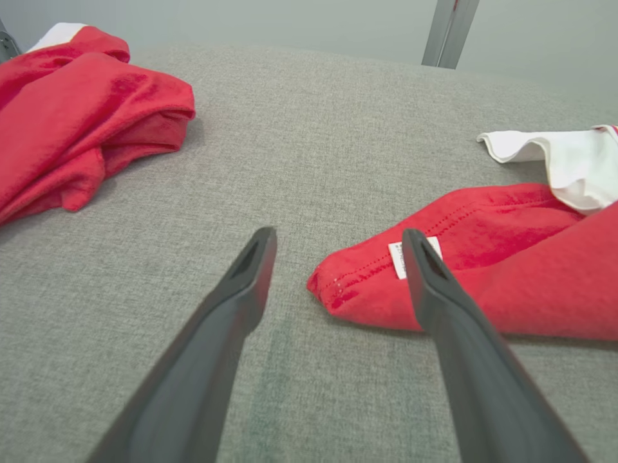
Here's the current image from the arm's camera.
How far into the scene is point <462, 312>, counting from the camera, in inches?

2.8 in.

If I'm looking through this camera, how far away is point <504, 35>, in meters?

0.555 m.

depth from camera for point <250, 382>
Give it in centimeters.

12.6 cm.

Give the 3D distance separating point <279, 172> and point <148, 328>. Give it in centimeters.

11.1 cm.

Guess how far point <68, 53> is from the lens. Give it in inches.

8.6 in.

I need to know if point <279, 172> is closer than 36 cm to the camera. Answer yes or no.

Yes.

